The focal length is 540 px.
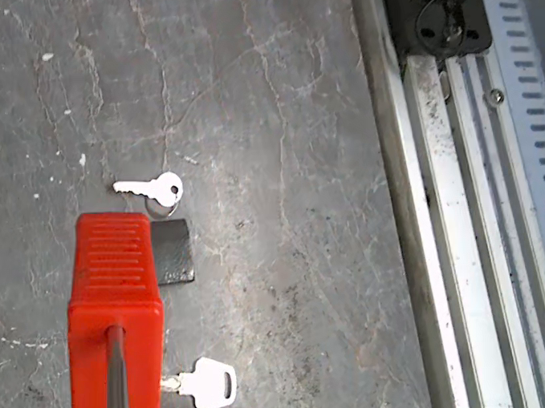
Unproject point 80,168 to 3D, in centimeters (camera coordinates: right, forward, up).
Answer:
(-10.2, 27.4, 1.8)

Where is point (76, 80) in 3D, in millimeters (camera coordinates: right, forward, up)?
(-108, 284, 65)

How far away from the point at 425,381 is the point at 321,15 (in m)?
0.217

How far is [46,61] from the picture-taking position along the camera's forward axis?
0.279 m

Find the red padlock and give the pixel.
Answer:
[91, 370]

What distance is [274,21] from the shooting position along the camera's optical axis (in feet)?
1.162

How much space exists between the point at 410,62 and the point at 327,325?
177mm

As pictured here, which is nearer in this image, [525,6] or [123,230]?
[123,230]

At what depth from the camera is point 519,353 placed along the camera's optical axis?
0.377 metres

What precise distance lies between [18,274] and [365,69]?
25.8 cm

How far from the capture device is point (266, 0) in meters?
0.355

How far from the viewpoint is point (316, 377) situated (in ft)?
1.019

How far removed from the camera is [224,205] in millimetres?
309

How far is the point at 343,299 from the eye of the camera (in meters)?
0.330

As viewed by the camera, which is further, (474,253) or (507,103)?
(507,103)

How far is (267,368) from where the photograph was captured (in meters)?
0.299

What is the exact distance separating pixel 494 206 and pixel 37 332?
294 millimetres
